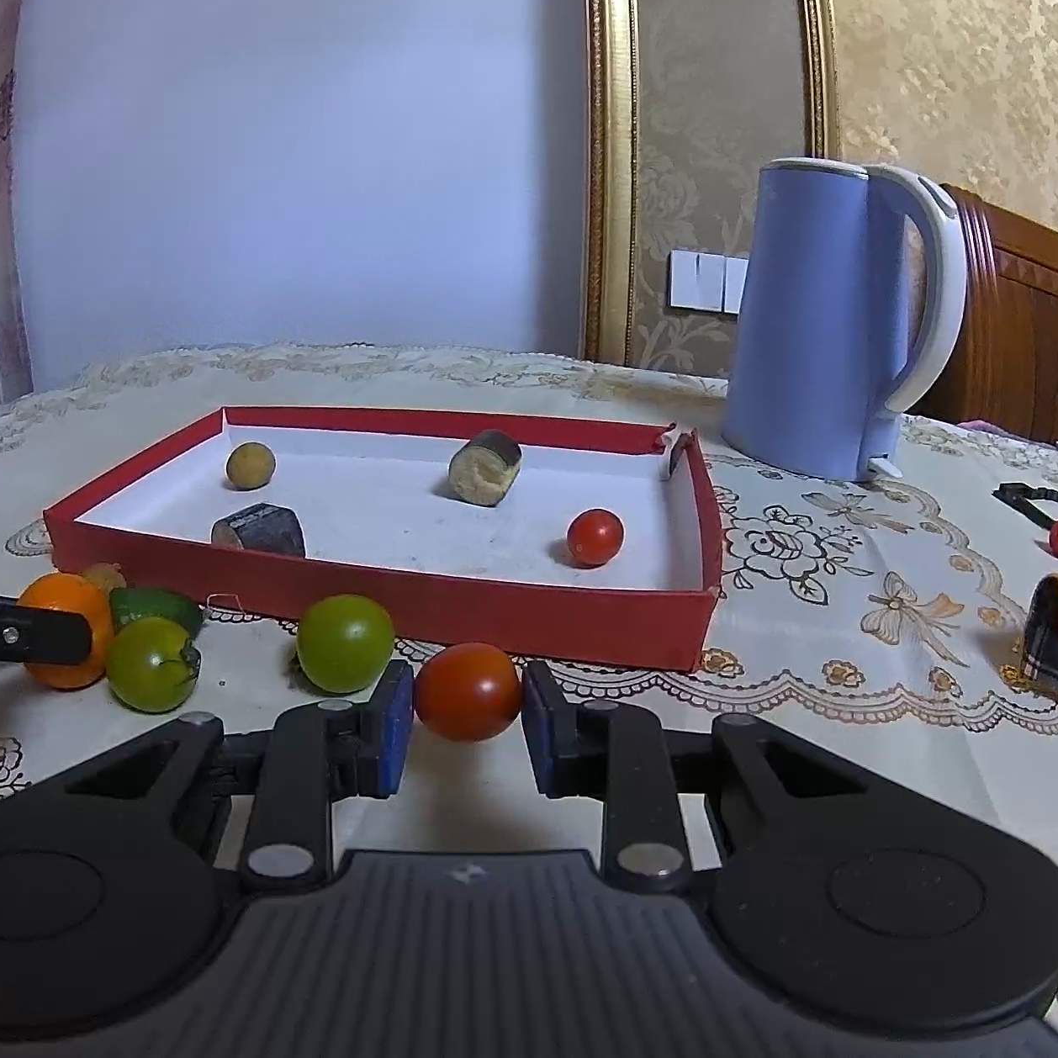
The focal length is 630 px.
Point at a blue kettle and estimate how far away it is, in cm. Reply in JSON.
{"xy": [836, 319], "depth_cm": 36.8}
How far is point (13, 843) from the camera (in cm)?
4.9
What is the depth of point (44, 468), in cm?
43.5
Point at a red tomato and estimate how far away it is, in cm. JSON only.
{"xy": [468, 690], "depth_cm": 13.3}
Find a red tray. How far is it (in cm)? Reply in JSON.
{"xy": [390, 592], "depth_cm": 23.3}
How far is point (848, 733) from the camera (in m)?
0.188
